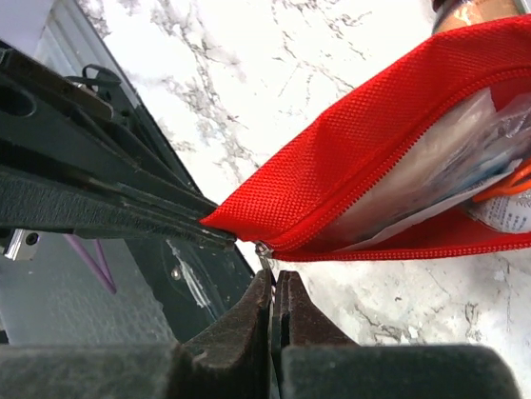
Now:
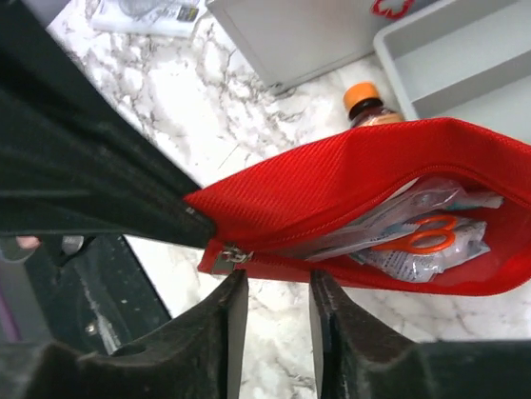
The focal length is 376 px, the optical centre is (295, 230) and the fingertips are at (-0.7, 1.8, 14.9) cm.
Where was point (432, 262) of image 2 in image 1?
out of view
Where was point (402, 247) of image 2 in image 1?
[502, 191]
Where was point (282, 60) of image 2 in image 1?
out of view
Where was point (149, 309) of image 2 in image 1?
[225, 255]
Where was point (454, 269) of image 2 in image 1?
out of view
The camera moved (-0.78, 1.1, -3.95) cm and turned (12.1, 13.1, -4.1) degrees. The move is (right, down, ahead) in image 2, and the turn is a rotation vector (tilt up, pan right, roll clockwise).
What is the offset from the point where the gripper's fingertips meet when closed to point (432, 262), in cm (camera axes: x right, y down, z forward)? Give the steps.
Match in image 1: out of view, so can't triangulate
Depth by eye: about 18.8 cm
Right of the camera = (x - centre x) * depth / focal length = (432 - 295) * 18.8 / 376 = 6.8 cm
Down from the camera = (y - centre y) * depth / focal length = (262 - 230) * 18.8 / 376 = 1.6 cm
Offset = (right, down, depth) - fingertips = (6.8, 1.6, 18.8) - (-0.7, 1.8, 14.9) = (7.5, -0.2, 3.9) cm
Would closing now pinch that exact spot? no
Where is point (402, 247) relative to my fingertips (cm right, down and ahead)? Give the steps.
Match in image 1: (502, 191)
Lens distortion: small
Without the rotation = (502, 191) rotated by (-12.1, -13.1, 4.1) degrees = (401, 282)
Disparity in y = 282 - 247 = 35 px
Pixels from centre = 282 - 230 = 52 px
Depth = (focal length * move down - pixels from centre * move ahead) / disparity = (376 * 1.1 - 52 * (-3.95)) / 35 = (413.6 - (-205.4)) / 35 = 619 / 35 = 17.7 cm
Right of the camera = (x - centre x) * depth / focal length = (402 - 295) * 17.7 / 376 = 5.0 cm
Down from the camera = (y - centre y) * depth / focal length = (247 - 230) * 17.7 / 376 = 0.8 cm
Offset = (right, down, depth) - fingertips = (5.0, 0.8, 17.7) - (-0.7, 1.8, 14.9) = (5.7, -1.0, 2.8) cm
Would closing now pinch that exact spot? no
